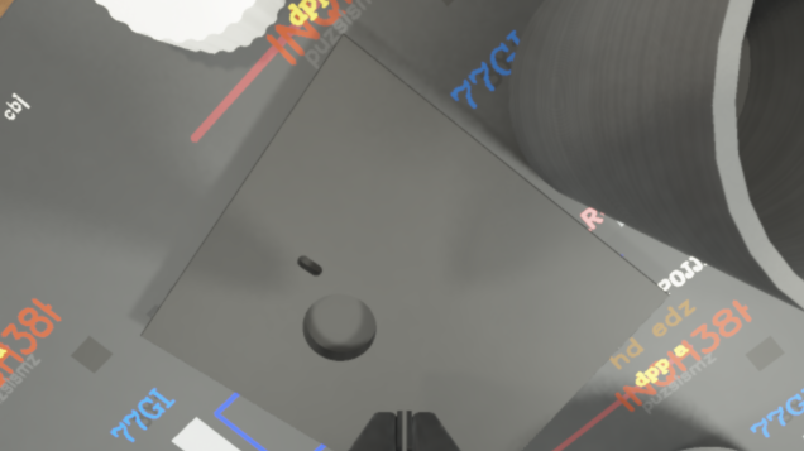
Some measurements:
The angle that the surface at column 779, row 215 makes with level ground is 90°.
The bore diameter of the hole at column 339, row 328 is 2.8 centimeters.
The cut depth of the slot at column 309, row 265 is 0.5 centimeters.
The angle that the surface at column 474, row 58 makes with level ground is 0°.
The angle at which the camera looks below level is 76°.
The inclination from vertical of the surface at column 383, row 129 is 90°.
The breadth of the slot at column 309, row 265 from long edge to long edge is 0.5 centimeters.
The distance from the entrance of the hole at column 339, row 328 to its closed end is 0.7 centimeters.
